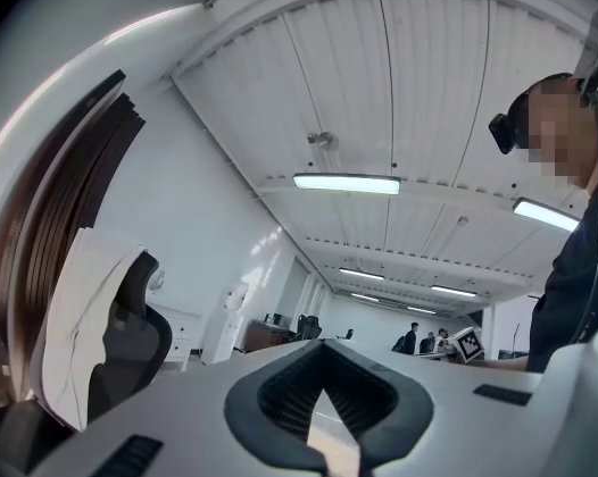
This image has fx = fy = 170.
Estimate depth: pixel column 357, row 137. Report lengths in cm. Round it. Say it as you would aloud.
One hundred sixty-seven centimetres
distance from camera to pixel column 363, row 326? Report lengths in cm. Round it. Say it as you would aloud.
Four hundred eighty centimetres
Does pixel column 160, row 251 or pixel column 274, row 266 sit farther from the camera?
Pixel column 274, row 266
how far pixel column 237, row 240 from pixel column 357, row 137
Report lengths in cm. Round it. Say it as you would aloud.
Two hundred twenty-nine centimetres
